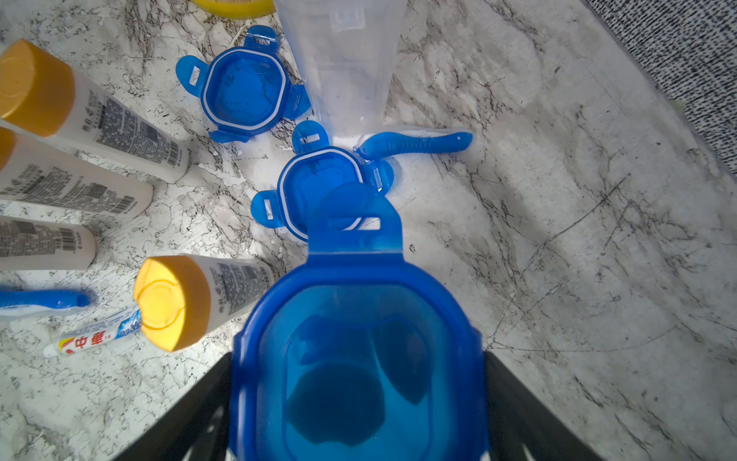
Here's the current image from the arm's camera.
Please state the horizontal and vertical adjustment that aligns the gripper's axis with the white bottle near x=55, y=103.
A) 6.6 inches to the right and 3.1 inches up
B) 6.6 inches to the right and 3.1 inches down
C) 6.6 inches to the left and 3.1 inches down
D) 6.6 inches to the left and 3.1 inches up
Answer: D)
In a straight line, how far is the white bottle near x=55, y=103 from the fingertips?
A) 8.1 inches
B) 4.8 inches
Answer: A)
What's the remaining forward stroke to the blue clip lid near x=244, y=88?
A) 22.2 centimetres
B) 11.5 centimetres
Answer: A)
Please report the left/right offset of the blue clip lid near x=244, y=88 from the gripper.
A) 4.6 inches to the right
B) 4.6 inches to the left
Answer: B)
